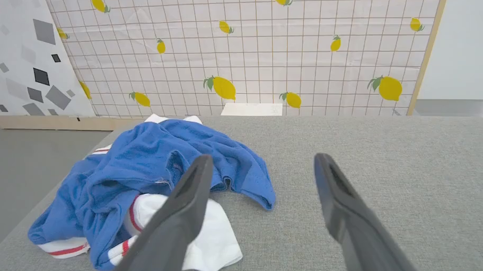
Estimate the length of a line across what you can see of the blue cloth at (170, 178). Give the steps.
Physical span ≈ 23.7 cm
Edge pixels: (28, 233), (249, 149)
Span in the image = √((249 - 28)² + (233 - 149)²) = 236 px
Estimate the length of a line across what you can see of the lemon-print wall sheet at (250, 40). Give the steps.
Physical span ≈ 123.6 cm
Edge pixels: (62, 40), (428, 40)
Span in the image = 428 - 62 = 366 px
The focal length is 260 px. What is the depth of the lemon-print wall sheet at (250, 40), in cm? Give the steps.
Distance = focal length × physical span / span in the image = 260 × 123.6 / 366 = 87.8 cm
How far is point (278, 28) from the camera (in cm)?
82.1
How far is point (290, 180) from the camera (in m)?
0.303
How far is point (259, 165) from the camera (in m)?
0.306
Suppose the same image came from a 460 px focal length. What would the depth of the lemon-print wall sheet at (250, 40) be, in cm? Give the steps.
Distance = focal length × physical span / span in the image = 460 × 123.6 / 366 = 155.3 cm
